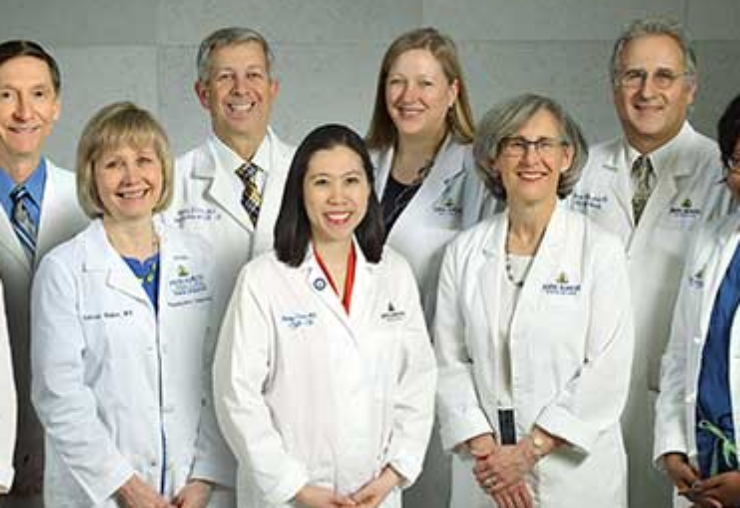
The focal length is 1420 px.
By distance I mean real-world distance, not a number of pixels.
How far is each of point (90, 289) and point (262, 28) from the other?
2507 mm

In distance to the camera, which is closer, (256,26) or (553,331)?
(553,331)

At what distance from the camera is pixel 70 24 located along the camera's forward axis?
18.0ft

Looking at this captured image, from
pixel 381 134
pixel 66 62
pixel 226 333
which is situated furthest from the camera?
pixel 66 62

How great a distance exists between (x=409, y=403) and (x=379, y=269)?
1.04 ft

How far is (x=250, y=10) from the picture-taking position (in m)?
5.55

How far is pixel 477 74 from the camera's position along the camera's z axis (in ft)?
18.6

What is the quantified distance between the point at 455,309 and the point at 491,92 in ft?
7.90

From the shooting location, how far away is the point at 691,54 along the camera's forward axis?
3.70m

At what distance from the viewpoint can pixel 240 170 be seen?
3.77 meters

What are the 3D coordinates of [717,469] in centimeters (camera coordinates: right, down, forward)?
(79, 49, 326)

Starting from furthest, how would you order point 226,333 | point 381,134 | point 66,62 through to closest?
point 66,62, point 381,134, point 226,333

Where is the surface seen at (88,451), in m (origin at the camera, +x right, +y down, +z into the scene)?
(-0.64, 0.45, 3.21)

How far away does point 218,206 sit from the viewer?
373 cm

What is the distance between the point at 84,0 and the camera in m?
5.49

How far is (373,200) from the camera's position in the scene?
3.33 m

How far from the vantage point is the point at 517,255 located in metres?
3.40

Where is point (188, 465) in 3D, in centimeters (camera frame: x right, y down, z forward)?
(-43, 50, 335)

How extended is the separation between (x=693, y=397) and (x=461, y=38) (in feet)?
8.74

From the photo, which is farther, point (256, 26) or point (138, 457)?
point (256, 26)

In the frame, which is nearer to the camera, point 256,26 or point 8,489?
point 8,489

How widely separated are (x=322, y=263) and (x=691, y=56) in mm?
1157

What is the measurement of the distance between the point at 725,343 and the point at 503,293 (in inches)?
20.3
